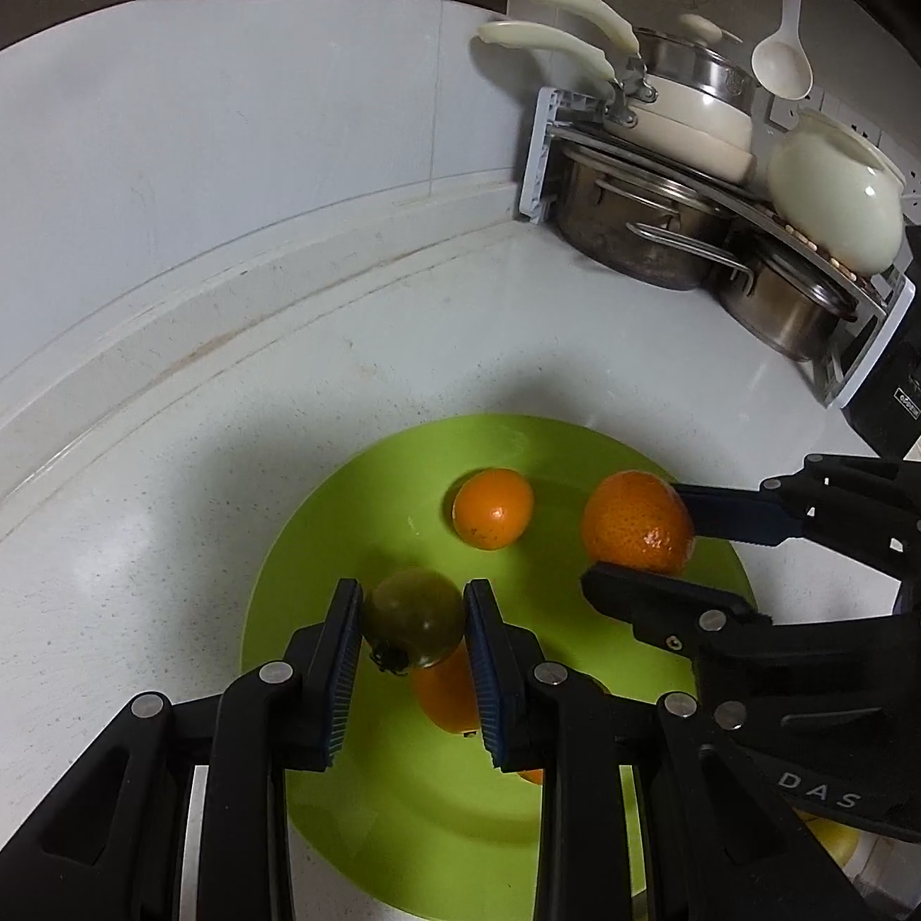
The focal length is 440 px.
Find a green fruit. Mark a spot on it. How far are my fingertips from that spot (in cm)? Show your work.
Where the fingertips would meet: pixel (412, 595), depth ≈ 13.1 cm
Green fruit: pixel (416, 612), depth ≈ 10.2 cm
Ahead = object depth - fingertip depth = 10.2 - 13.1 = -2.9 cm
Right of the fingertips ≈ 0.1 cm
Down from the fingertips ≈ -0.3 cm
Distance = sqrt(ahead^2 + right^2 + down^2) = sqrt((-2.9)^2 + 0.1^2 + (-0.3)^2) = 2.9 cm
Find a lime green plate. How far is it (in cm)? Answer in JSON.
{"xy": [416, 817], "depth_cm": 11.7}
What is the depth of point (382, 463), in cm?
19.1
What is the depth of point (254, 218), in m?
0.239
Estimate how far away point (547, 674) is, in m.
0.076
